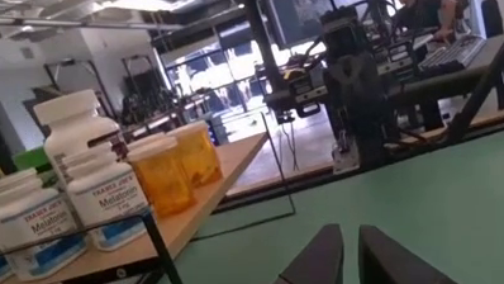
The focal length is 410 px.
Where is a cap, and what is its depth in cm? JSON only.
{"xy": [74, 104], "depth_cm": 35.9}
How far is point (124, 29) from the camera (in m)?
4.87
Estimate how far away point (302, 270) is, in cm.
7.8
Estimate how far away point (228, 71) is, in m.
4.80
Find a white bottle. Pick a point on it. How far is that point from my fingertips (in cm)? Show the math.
Where the fingertips would meet: at (350, 245), depth ~ 11.0 cm
White bottle: at (28, 216), depth ~ 31.7 cm
Forward = object depth - fingertip depth = 31.7 - 11.0 = 20.7 cm
Right of the fingertips ~ -23.2 cm
Down from the fingertips ~ 1.4 cm
Straight-line distance = sqrt(forward**2 + right**2 + down**2) = sqrt(20.7**2 + (-23.2)**2 + 1.4**2) = 31.1 cm
